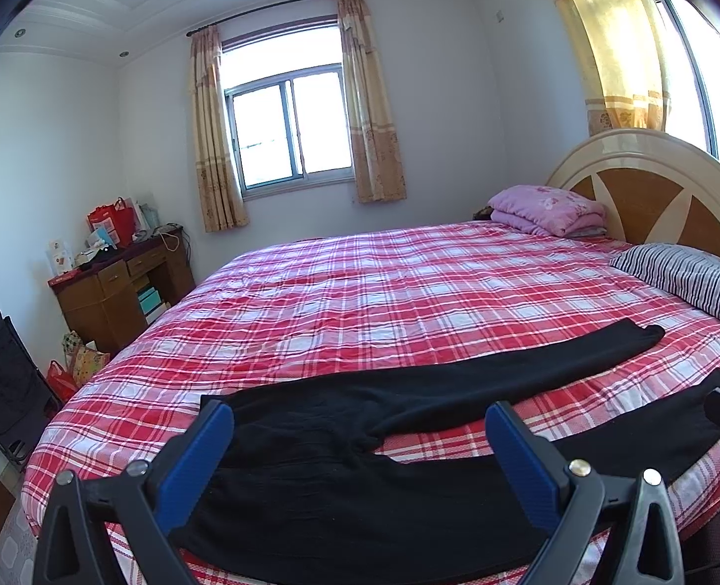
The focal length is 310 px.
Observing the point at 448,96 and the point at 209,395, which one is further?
the point at 448,96

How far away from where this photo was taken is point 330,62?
1.961 meters

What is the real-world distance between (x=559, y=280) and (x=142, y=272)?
2364 millimetres

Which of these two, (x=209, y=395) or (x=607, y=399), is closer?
(x=607, y=399)

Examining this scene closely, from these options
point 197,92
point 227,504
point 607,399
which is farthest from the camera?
point 197,92

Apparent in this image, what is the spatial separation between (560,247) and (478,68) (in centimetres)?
198.3

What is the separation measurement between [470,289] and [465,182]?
185.2cm

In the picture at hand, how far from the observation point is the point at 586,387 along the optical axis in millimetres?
334

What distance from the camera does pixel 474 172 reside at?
2211 millimetres

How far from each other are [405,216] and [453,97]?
1.113 metres

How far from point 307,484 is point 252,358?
1.087 feet

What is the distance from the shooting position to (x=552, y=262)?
0.844m

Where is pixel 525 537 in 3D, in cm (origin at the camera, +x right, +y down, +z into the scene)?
(15.8, 22.5, 18.1)

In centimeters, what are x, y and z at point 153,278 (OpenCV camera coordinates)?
(-166.1, -14.6, 203.5)

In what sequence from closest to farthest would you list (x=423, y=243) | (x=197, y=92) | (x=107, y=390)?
(x=107, y=390), (x=423, y=243), (x=197, y=92)

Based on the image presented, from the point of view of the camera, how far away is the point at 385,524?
0.228 meters

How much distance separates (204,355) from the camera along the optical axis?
0.568 meters

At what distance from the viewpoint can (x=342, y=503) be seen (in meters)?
0.251

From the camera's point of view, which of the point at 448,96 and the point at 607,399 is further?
the point at 448,96

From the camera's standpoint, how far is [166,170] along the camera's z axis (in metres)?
2.143

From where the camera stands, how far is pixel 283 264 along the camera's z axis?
3.868 feet

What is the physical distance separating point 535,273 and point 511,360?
45.5 centimetres

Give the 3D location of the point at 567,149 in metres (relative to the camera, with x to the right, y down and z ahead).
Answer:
(1.228, -0.876, 1.346)
